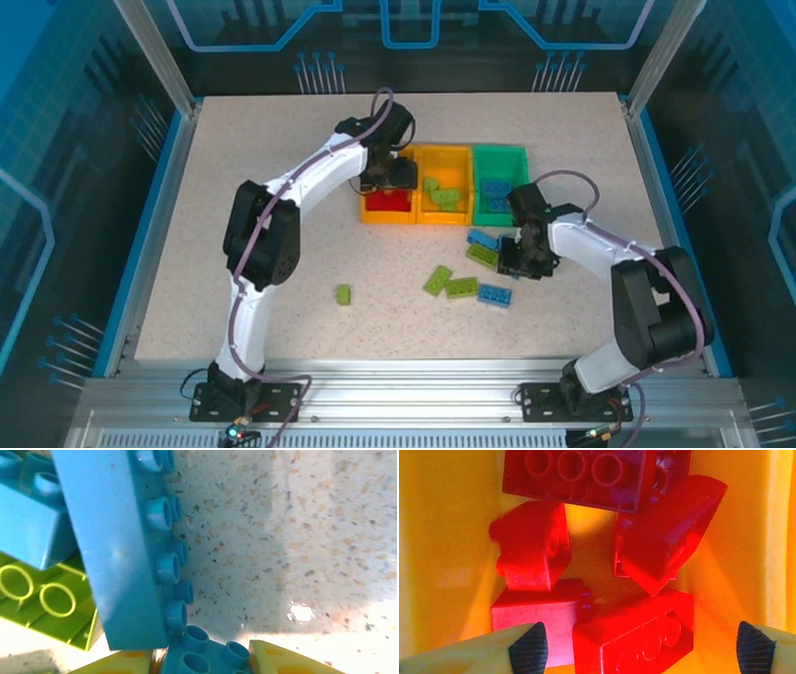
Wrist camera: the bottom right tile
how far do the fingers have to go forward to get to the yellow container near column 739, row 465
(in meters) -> 0.039
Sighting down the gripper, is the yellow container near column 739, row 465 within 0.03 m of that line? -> no
